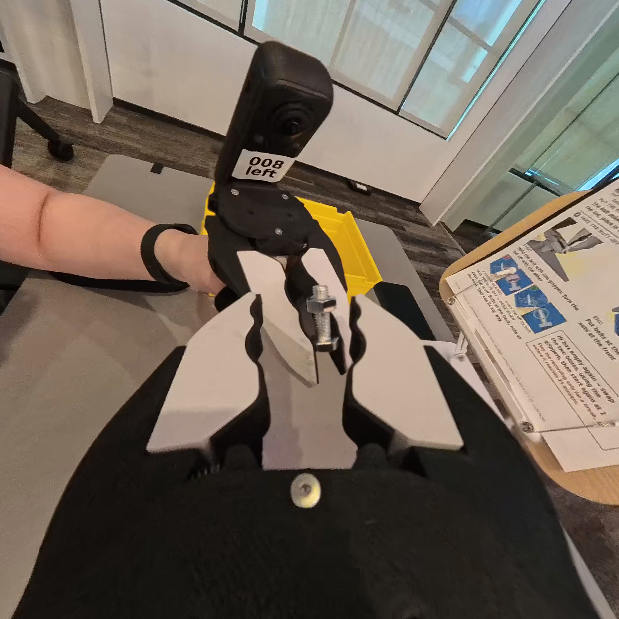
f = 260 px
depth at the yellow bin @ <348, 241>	22 inches
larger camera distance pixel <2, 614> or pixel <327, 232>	Pixel <327, 232>
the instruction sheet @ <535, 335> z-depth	13 inches
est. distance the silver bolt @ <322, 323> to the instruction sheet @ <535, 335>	14 inches
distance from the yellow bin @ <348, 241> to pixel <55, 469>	21 inches
